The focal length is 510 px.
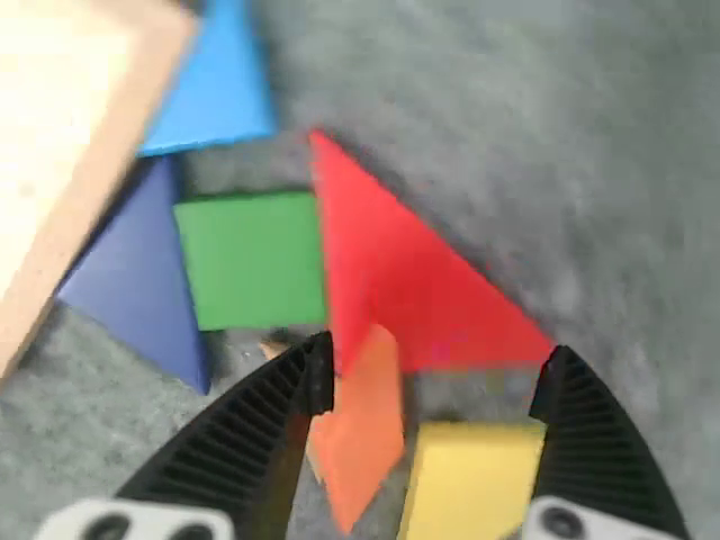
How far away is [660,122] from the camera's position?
0.14 m

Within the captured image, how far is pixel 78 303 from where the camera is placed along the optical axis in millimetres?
134

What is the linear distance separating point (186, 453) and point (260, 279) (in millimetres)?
59

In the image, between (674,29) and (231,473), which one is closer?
(231,473)

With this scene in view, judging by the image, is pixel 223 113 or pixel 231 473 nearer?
pixel 231 473

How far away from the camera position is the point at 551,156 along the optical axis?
0.465 feet

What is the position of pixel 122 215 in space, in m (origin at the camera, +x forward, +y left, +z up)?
(0.130, 0.059, 0.012)

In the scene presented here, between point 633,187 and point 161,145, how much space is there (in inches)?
5.02

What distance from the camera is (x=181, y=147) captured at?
126 mm

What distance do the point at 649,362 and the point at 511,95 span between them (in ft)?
0.31

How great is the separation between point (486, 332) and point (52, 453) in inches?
5.38

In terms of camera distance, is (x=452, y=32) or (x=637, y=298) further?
(x=637, y=298)

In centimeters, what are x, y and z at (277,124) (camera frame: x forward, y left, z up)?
(13.4, 2.0, 3.7)

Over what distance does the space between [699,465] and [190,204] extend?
0.19 metres

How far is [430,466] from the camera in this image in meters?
0.15

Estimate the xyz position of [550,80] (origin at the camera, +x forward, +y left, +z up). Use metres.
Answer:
(0.136, -0.052, 0.049)

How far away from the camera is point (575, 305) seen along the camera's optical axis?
0.15 meters

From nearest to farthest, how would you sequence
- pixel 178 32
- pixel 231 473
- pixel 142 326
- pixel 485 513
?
pixel 231 473, pixel 178 32, pixel 142 326, pixel 485 513

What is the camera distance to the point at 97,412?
0.505 feet

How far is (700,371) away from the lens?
163 millimetres

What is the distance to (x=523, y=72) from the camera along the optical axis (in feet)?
0.44

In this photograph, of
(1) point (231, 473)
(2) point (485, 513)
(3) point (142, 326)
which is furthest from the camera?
(2) point (485, 513)

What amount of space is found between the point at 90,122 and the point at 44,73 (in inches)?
0.56
